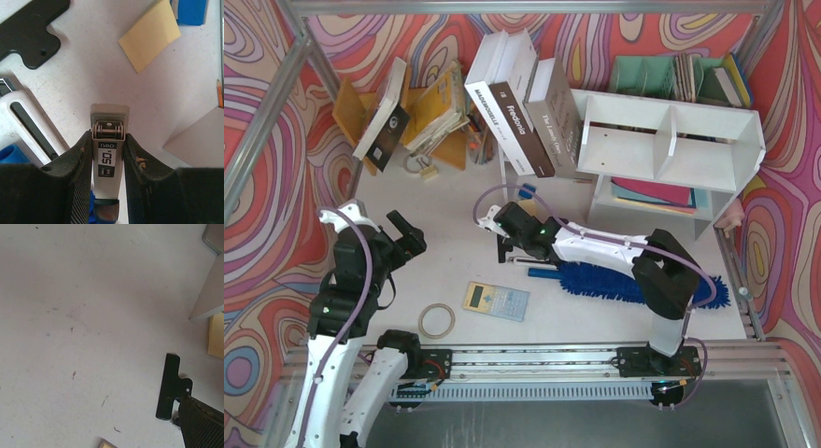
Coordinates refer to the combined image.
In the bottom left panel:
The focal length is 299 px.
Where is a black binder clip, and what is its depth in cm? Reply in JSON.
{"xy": [169, 385], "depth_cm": 44.7}
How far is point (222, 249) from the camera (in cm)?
52.7
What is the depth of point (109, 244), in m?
0.454
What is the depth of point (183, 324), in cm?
48.2
